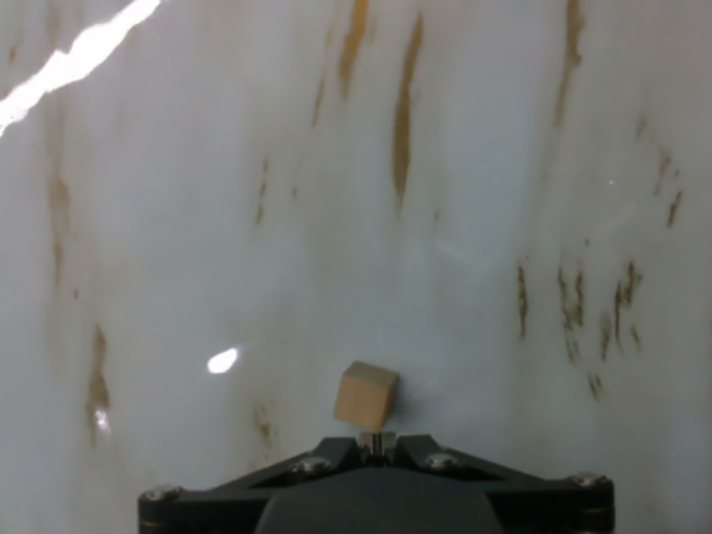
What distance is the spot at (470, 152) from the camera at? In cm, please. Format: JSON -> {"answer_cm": 25.7}
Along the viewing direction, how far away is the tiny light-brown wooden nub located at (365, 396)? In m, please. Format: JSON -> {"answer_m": 0.261}
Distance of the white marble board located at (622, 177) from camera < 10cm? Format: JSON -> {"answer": false}
